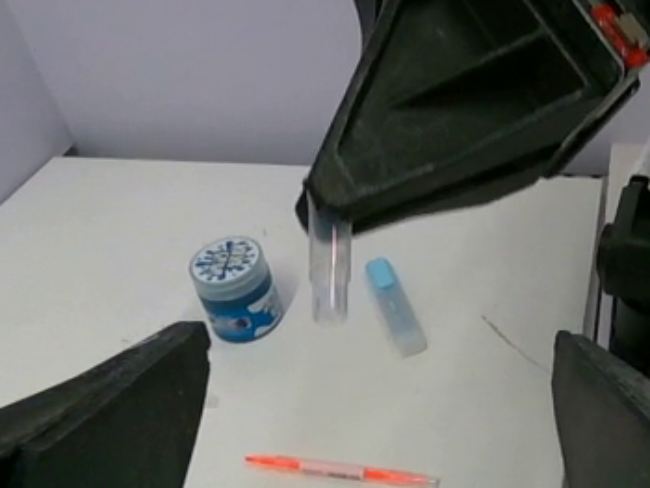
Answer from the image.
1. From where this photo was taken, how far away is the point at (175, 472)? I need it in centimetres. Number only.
13.5
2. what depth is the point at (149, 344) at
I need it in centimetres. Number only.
13.5
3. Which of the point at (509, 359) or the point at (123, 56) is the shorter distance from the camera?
point at (509, 359)
